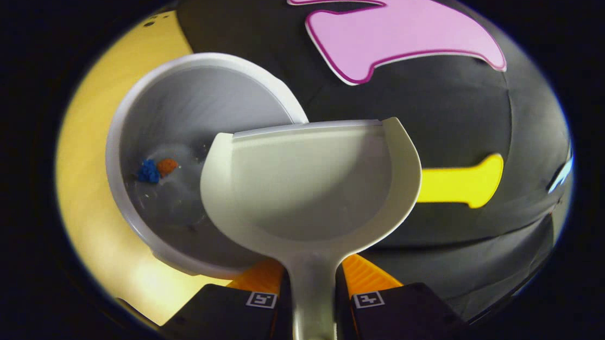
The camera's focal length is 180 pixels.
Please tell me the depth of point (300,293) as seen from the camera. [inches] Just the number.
3.1
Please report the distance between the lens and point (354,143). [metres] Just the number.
0.167
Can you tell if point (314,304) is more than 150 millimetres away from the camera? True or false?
false
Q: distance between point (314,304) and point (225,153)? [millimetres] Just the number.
176
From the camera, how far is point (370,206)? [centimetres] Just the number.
14.6
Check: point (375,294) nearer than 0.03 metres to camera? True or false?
false
